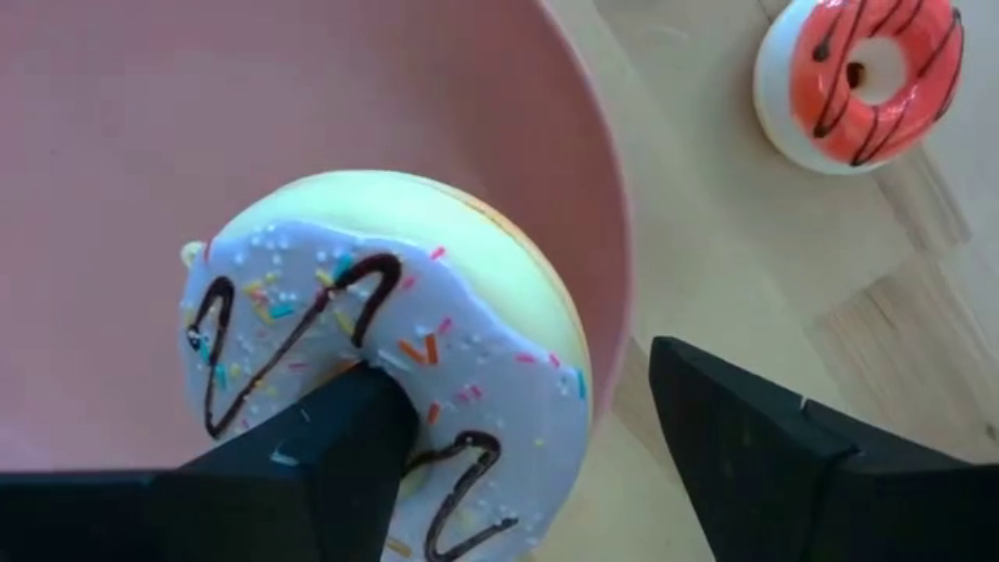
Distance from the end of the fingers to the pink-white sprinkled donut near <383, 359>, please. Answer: 40 mm
